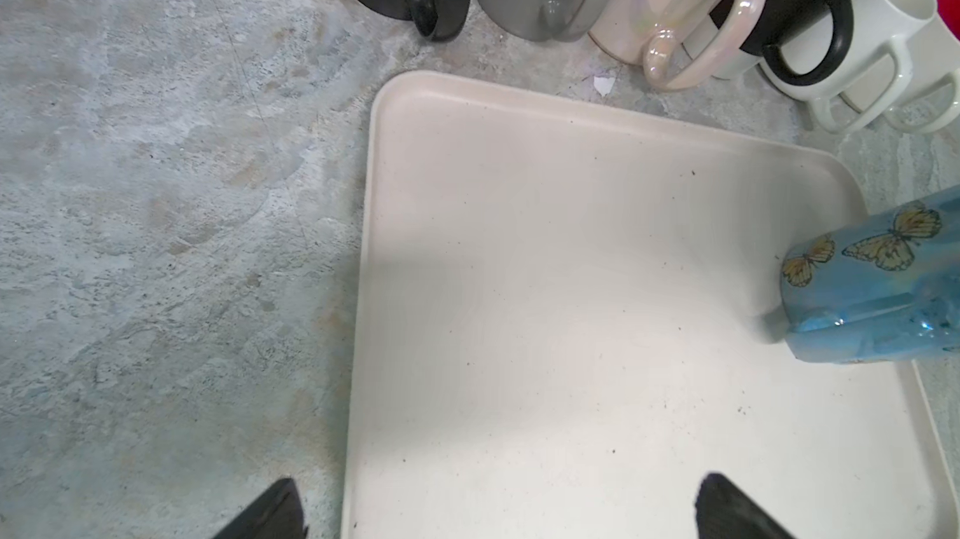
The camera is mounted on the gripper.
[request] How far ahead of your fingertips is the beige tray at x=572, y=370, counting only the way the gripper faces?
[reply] approx. 0.119 meters
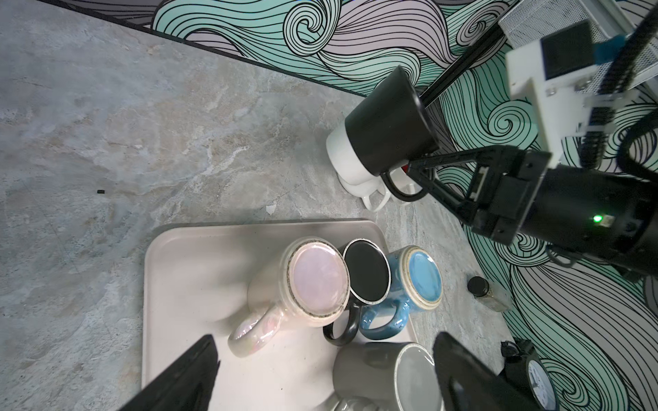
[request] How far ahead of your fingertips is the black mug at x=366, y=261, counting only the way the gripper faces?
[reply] approx. 0.182 meters
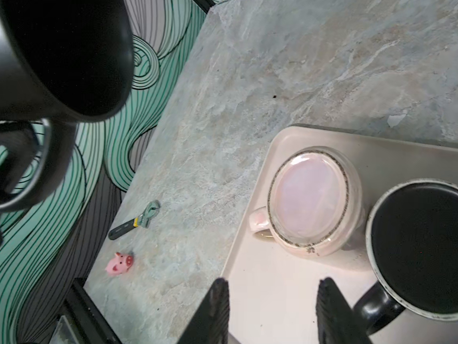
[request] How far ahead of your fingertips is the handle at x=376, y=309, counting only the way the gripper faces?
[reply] approx. 0.059 meters
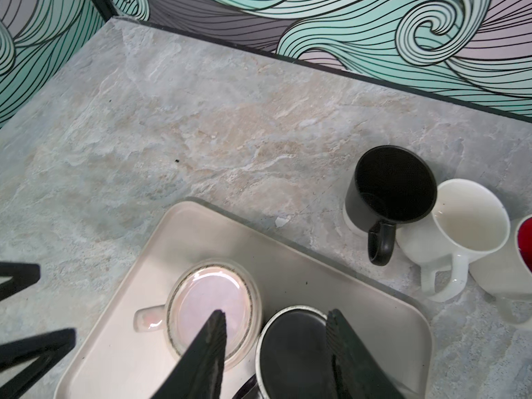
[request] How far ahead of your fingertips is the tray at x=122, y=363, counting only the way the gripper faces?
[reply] approx. 0.097 meters
